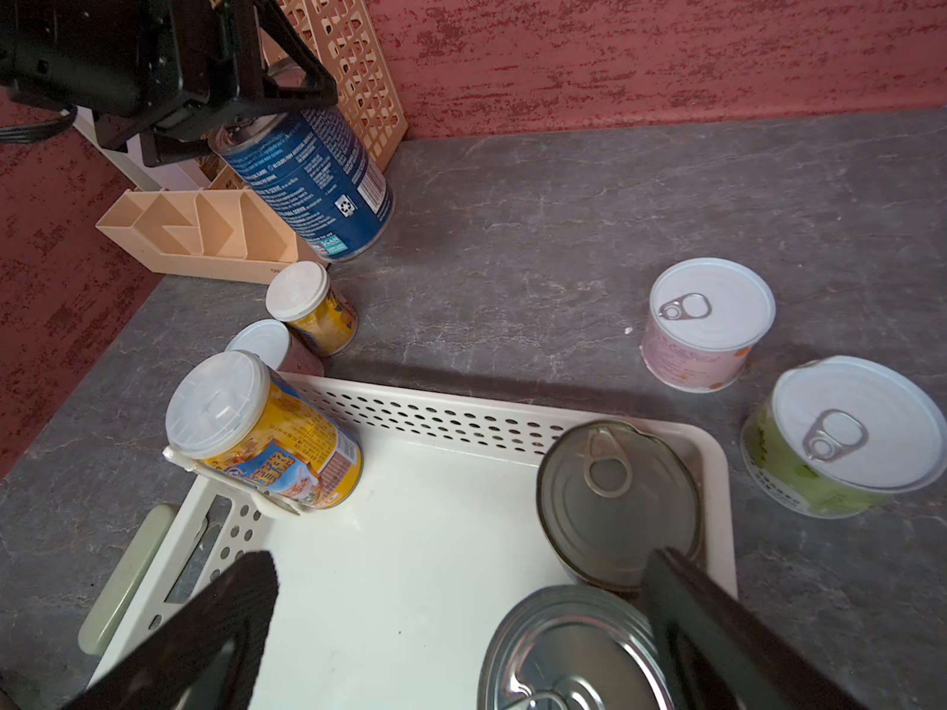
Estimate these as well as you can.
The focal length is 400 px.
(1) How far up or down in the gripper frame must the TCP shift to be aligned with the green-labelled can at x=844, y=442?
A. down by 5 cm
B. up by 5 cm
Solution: A.
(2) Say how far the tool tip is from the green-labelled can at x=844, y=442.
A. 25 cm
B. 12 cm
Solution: A.
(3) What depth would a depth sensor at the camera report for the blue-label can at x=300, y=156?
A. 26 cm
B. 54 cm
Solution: A.
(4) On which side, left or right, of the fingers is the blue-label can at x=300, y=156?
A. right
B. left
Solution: B.
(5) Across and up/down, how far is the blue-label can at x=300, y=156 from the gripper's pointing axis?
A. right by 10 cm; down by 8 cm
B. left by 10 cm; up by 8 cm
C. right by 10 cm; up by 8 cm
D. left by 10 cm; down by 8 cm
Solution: B.
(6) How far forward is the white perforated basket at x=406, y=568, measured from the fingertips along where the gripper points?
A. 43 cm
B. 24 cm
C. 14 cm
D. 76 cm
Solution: C.
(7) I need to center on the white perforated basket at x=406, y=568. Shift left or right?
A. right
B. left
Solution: B.
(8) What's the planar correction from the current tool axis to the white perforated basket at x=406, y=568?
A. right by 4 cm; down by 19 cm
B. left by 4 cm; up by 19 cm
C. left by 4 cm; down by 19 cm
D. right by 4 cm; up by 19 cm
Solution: C.
